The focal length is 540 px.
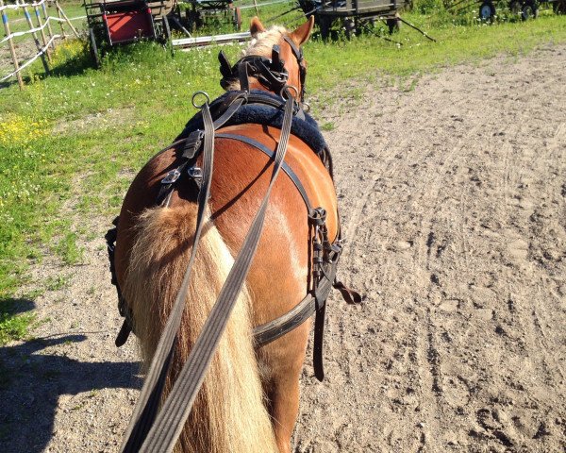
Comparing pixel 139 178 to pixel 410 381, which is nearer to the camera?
pixel 139 178

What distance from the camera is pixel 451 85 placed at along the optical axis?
9.24 metres

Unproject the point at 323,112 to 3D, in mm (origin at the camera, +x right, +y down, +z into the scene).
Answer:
(633, -1794, 8500)

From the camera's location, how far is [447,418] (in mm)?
2848

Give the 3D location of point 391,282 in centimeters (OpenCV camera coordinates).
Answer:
(82, 42, 404)

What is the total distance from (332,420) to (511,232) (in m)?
2.44

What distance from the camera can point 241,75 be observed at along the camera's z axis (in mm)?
2764

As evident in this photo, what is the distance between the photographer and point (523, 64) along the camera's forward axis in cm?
999

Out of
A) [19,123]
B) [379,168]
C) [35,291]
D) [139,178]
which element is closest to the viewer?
[139,178]

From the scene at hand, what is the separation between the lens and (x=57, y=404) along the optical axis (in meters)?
3.27

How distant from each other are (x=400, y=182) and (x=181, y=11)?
59.0 ft

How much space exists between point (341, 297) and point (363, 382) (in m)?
0.94

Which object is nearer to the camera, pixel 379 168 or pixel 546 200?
pixel 546 200

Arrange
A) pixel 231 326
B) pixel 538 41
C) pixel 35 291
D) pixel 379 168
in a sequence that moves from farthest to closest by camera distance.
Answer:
1. pixel 538 41
2. pixel 379 168
3. pixel 35 291
4. pixel 231 326

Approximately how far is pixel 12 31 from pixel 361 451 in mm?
29546

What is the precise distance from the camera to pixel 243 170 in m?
2.01

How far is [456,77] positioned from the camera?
31.9 ft

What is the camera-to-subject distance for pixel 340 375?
3252mm

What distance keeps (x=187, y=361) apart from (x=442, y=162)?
5.11 m

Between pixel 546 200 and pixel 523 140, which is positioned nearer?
pixel 546 200

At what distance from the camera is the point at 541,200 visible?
16.0 ft

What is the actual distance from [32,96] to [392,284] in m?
9.38

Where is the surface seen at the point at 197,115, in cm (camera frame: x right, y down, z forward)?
(-42, -55, 265)
